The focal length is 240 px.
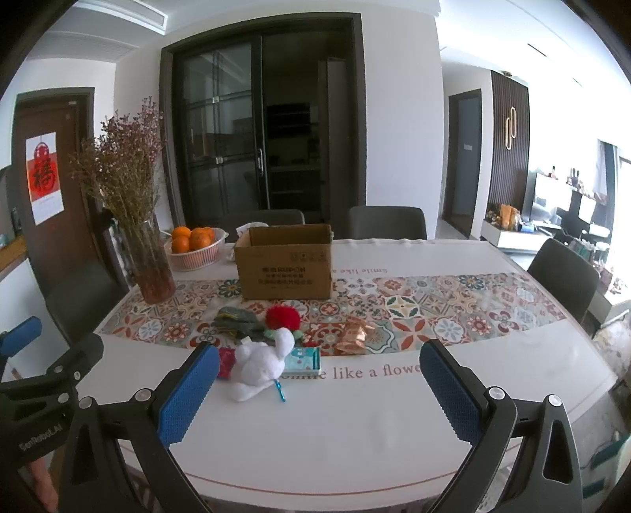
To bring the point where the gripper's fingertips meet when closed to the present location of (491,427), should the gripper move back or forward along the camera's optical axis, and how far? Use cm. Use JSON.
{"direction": "back", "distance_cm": 8.1}

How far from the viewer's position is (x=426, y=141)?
57.19 inches

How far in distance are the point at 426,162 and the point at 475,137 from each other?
1.961 metres

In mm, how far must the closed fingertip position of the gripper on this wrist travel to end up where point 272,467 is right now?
283

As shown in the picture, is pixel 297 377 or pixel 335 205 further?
pixel 335 205

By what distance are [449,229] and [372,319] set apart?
10.917ft

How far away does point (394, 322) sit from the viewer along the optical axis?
0.531 meters

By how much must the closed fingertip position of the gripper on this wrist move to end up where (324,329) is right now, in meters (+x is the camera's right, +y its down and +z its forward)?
(0.012, 0.090, 0.395)

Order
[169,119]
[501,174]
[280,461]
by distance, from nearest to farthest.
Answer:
[280,461] → [169,119] → [501,174]

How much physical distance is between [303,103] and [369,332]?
183.8 centimetres

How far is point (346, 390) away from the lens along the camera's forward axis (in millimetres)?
383

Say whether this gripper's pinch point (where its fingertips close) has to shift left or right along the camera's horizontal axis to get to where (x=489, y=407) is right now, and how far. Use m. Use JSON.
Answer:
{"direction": "right", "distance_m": 0.057}

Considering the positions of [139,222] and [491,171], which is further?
[491,171]

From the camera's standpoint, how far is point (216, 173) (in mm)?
1706

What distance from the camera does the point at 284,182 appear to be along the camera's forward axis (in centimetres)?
193.5

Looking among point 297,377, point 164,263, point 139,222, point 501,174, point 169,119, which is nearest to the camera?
point 297,377

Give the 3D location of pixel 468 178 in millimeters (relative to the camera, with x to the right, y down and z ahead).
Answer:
(2184, -1364, 2871)

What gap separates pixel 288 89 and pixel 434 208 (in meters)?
1.502

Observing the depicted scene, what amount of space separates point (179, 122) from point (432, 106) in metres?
1.958

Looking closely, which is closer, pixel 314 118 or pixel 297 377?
pixel 297 377

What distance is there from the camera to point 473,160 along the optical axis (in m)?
2.663

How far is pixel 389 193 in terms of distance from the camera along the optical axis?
1.665 metres

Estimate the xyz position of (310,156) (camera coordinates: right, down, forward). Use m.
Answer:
(-0.068, -0.932, 1.821)

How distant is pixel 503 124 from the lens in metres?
1.851

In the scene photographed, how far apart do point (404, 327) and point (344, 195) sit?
1577mm

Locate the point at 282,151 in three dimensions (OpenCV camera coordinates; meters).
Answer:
(-0.297, -0.980, 1.803)

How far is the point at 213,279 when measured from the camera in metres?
0.721
